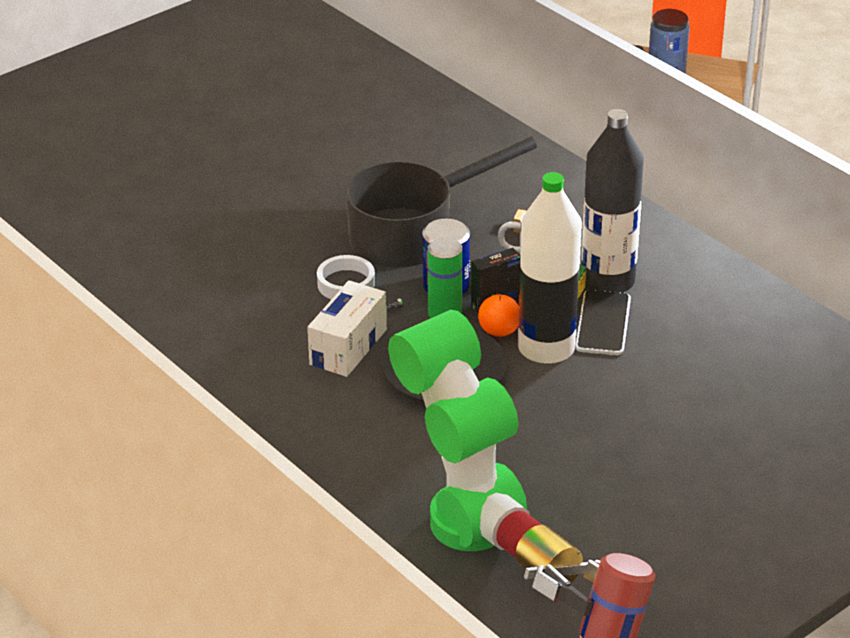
**Question:** If you measured straight from the phone located at (603, 322) to the bottle located at (549, 275) with a ruler, what would you get in feet?
**Answer:** 0.7 ft.

**Question:** If you stretched a string from the pot located at (406, 205) straight to pixel (272, 239), how long would it be in feet?
**Answer:** 0.8 ft.

**Question:** What is the distance between the camera and the bottle located at (549, 275) in feet?
**Answer:** 10.0 ft.

**Question:** Could you estimate how much farther pixel (272, 239) is from the camera than pixel (531, 517) in feet?
**Answer:** 2.1 ft.

